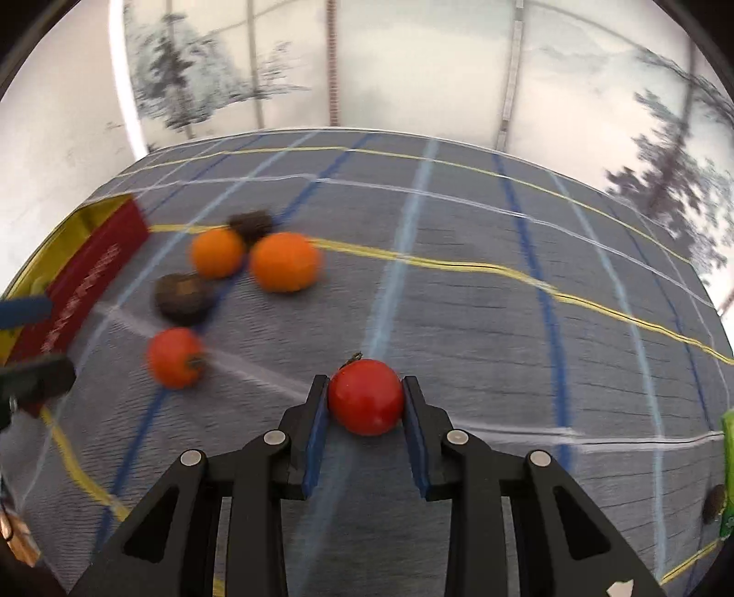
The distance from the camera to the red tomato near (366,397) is 97 millimeters.
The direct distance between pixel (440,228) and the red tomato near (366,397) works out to 167 millimeters.
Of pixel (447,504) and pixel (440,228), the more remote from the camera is pixel (440,228).
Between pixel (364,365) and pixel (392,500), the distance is 59 millimeters.
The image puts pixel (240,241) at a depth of 173 millimeters.
